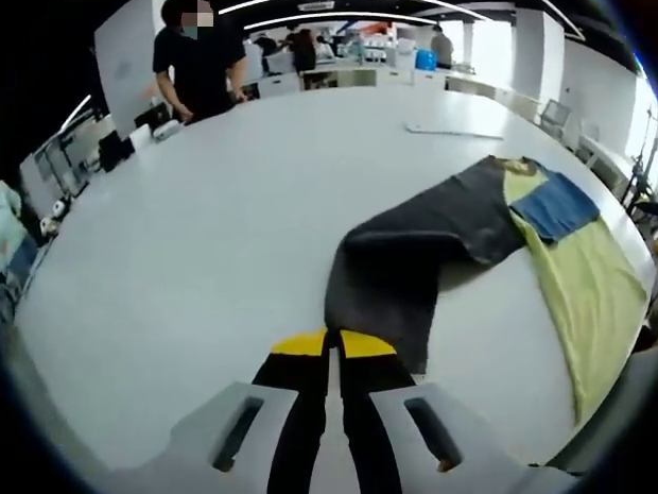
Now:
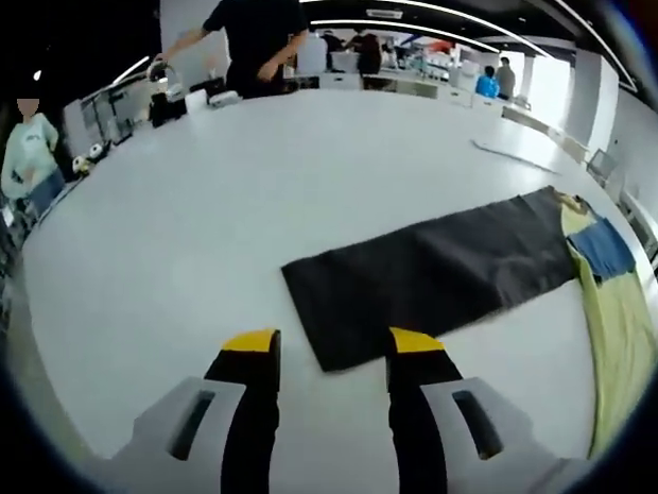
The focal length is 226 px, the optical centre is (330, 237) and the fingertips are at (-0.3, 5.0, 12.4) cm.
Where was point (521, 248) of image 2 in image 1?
[457, 230]
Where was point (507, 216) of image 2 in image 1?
[440, 201]
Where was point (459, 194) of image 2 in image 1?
[397, 182]
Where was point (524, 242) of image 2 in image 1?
[459, 224]
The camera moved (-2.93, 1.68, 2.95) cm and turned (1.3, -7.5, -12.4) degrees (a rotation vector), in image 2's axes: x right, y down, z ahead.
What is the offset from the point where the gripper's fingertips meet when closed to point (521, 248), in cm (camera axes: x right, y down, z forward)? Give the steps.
In image 1: (457, 230)
Lens distortion: too large to triangulate
Estimated depth ≈ 15.7 cm
Right of the camera ≈ 18.1 cm
Down from the camera ≈ 1.0 cm
Offset = (right, down, depth) − fingertips = (18.1, 1.0, 15.7) − (-0.3, 5.0, 12.4) = (18.4, -4.0, 3.3) cm
Between the fingers? no
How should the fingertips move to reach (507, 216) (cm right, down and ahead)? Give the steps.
In image 1: (440, 201)
Lens distortion: too large to triangulate
Estimated depth ≈ 19.2 cm
Right of the camera ≈ 19.5 cm
Down from the camera ≈ -2.4 cm
Offset = (right, down, depth) − fingertips = (19.5, -2.4, 19.2) − (-0.3, 5.0, 12.4) = (19.8, -7.4, 6.8) cm
Between the fingers? no
